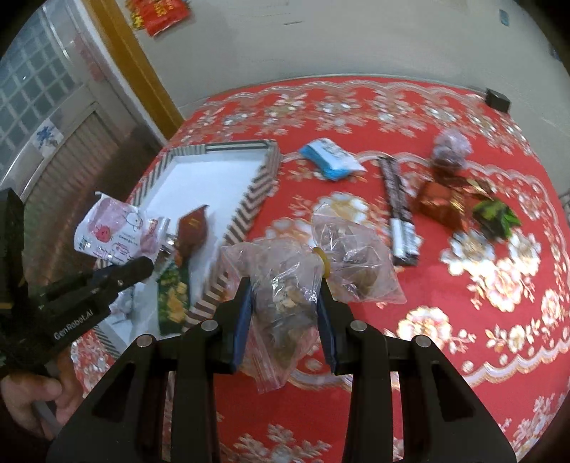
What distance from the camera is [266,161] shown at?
251 millimetres

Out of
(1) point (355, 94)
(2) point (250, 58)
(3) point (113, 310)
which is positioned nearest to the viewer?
(3) point (113, 310)

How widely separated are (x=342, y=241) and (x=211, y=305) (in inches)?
5.67

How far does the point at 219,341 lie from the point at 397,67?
614mm

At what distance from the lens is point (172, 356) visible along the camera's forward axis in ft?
0.210

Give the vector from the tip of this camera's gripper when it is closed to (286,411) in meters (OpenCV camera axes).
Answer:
(0.003, 0.118, 0.015)

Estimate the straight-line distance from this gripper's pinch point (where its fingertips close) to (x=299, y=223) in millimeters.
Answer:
120

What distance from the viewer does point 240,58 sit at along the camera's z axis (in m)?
0.442

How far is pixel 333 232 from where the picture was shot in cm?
12.1

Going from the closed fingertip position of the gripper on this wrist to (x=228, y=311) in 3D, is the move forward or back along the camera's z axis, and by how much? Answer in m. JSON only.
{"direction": "back", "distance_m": 0.042}

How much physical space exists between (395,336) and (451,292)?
7.1 centimetres

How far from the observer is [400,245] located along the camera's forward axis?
18.6 centimetres

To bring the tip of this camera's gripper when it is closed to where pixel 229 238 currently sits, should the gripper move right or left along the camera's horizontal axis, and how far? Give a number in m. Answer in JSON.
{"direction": "left", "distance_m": 0.052}

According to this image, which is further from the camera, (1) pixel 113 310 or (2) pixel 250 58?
(2) pixel 250 58

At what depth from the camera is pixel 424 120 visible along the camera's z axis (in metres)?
0.277

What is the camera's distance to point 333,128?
0.310 meters

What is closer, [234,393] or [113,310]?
[234,393]

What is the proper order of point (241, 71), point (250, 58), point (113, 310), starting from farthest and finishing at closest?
1. point (241, 71)
2. point (250, 58)
3. point (113, 310)

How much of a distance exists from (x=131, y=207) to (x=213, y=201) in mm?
140

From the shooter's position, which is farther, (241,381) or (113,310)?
(113,310)

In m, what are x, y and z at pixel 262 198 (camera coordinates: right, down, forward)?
(-0.024, -0.041, 0.257)

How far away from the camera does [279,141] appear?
1.058ft

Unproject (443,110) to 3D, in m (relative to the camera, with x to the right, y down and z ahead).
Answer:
(0.305, -0.231, 0.282)

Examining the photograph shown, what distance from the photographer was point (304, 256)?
0.114 m

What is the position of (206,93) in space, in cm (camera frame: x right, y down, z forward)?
(-23.8, -43.8, 55.7)

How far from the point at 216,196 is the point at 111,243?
16.9cm

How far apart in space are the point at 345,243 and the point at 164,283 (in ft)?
0.692
